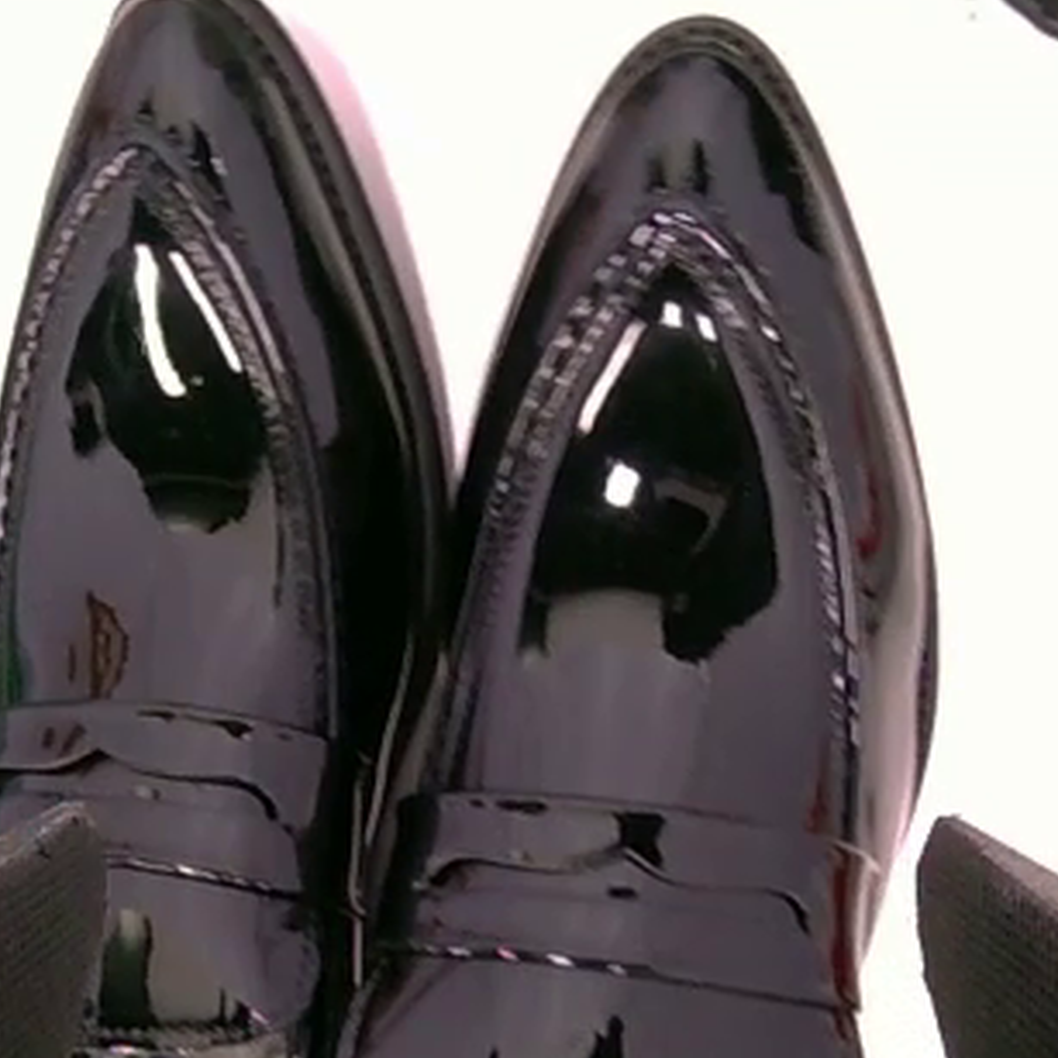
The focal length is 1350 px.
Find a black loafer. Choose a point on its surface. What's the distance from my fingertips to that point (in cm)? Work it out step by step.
Where the fingertips would meet: at (503, 851), depth ≈ 14.9 cm
Black loafer: at (656, 777), depth ≈ 22.5 cm
Forward = object depth − fingertip depth = 22.5 − 14.9 = 7.6 cm
Right of the fingertips ≈ 2.4 cm
Down from the fingertips ≈ -0.3 cm
Straight-line distance = √(forward² + right² + down²) = √(7.6² + 2.4² + (-0.3)²) = 8.0 cm
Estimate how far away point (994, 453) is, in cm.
26.6
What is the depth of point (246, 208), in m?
0.243
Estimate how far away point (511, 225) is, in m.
0.274
